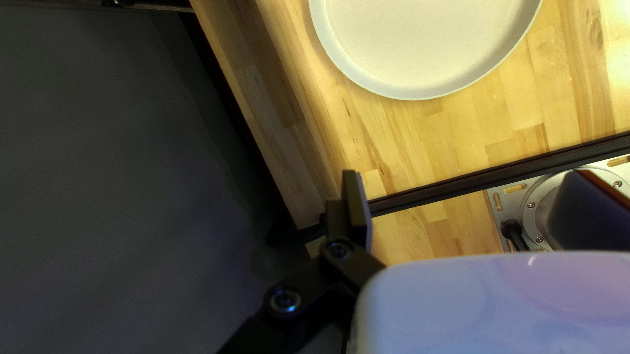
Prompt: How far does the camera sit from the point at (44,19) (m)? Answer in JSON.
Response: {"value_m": 0.377}

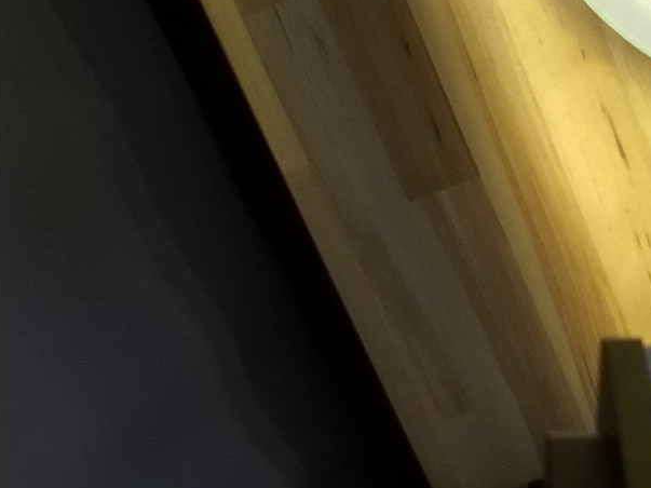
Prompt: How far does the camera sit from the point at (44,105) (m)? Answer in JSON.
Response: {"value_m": 0.579}

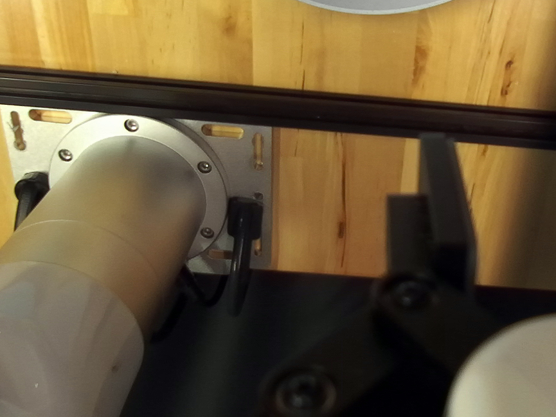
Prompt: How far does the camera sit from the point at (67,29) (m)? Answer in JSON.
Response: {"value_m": 0.458}

